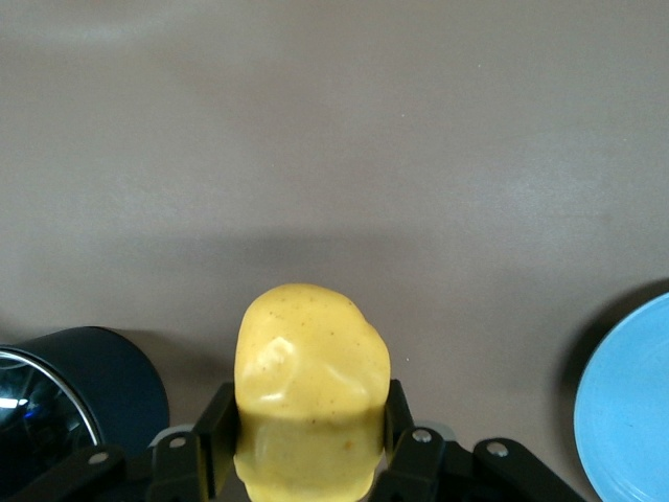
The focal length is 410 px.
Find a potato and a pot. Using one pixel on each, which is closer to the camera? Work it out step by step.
Potato: at (312, 382), depth ≈ 12.8 cm
Pot: at (94, 388), depth ≈ 30.0 cm
Comparison: 12.8 < 30.0
Closer to the camera: potato
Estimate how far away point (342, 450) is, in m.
0.13
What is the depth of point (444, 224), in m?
0.31
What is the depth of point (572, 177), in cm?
29.0
